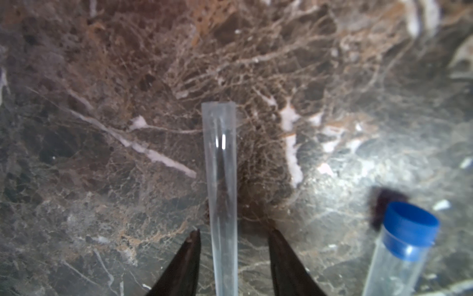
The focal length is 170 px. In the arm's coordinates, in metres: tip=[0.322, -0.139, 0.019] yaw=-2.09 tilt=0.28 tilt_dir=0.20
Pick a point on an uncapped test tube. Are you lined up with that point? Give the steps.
Uncapped test tube: at (221, 166)
Going straight down, the gripper lands at: (234, 231)
Gap right in the picture ≈ -0.007 m
Gap up in the picture ≈ 0.040 m
Picture right, in the arm's axes = (cos(yaw), sin(yaw)) = (cos(-2.09), sin(-2.09)) = (-0.496, -0.868)
Picture up, in the arm's axes = (-sin(yaw), cos(yaw)) = (0.868, -0.496)
Move = gap right · picture right + gap up · picture up = -0.007 · (-0.496, -0.868) + 0.040 · (0.868, -0.496) = (0.038, -0.014) m
Target = tip + move = (0.322, -0.139) + (0.038, -0.014) = (0.360, -0.153) m
Length of the move = √(0.038² + (-0.014)²) = 0.040 m
Lined up (within 0.02 m)? 0.040 ≥ 0.02, so no
